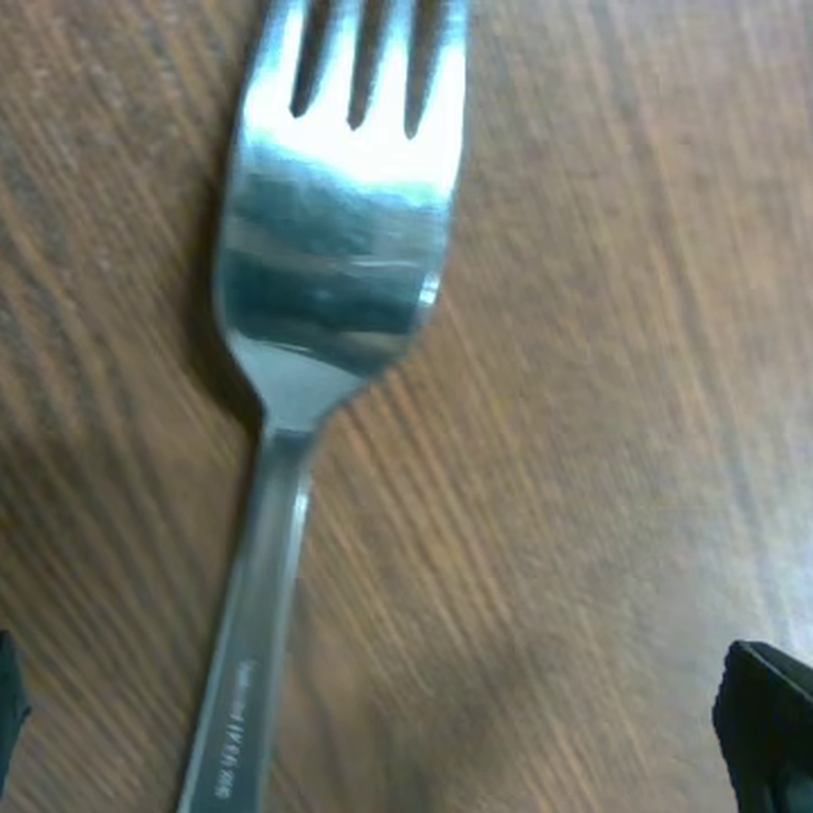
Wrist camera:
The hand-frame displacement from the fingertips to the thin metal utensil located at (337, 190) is 0.3cm left, 5.8cm up and 2.0cm forward.
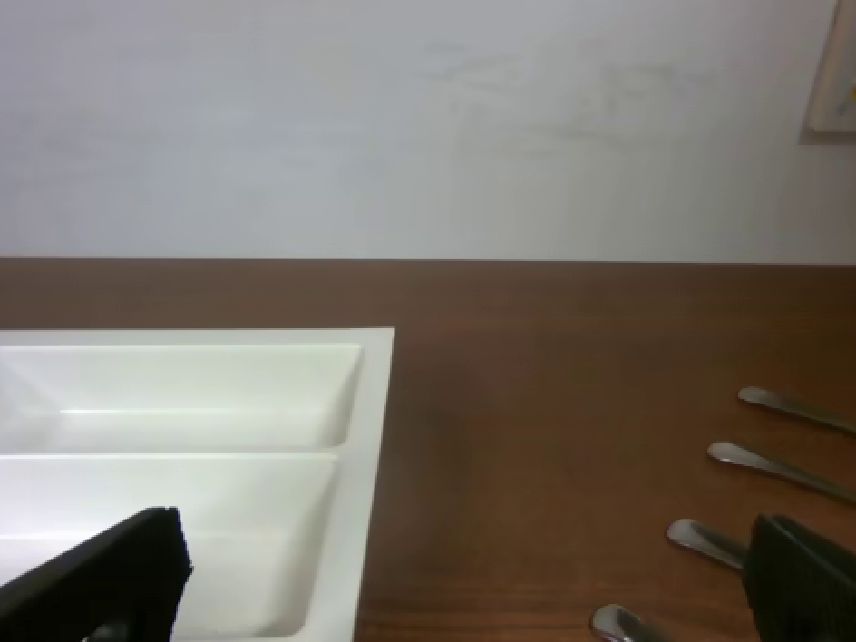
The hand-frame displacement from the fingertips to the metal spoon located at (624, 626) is 7.2cm right, 15.9cm down and 11.0cm forward.
